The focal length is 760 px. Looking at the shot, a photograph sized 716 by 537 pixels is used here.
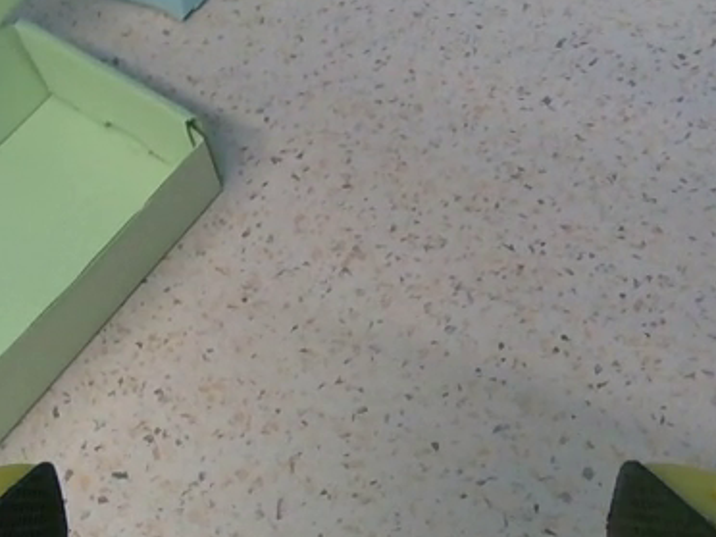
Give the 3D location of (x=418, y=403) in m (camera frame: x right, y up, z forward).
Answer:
(0.020, -0.044, 0.250)

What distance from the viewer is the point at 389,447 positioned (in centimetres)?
24.5

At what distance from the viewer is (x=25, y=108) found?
31.7 cm

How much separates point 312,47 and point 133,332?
0.477ft

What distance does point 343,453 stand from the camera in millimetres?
245

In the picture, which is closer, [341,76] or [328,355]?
[328,355]

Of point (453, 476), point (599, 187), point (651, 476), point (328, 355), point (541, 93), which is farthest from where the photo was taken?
point (541, 93)

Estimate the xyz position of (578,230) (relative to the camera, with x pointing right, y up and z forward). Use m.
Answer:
(0.079, 0.014, 0.274)

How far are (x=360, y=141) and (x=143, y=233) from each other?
0.307 feet

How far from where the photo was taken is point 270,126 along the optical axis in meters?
0.307

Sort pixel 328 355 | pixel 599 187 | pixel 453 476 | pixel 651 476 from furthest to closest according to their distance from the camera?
pixel 599 187 > pixel 328 355 > pixel 453 476 > pixel 651 476

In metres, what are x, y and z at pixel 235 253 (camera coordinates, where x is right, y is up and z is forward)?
(-0.046, 0.006, 0.282)

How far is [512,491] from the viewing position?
236mm

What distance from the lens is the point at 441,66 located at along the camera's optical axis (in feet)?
1.029

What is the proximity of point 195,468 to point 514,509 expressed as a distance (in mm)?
101

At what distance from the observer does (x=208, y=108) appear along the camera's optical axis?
1.032ft

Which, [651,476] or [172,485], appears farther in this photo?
[172,485]

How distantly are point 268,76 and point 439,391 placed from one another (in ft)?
0.509

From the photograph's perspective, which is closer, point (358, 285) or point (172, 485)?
point (172, 485)

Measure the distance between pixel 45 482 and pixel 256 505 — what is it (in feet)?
0.526

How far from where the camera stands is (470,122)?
0.982 ft

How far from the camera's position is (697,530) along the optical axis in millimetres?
76

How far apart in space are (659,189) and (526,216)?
0.163 feet
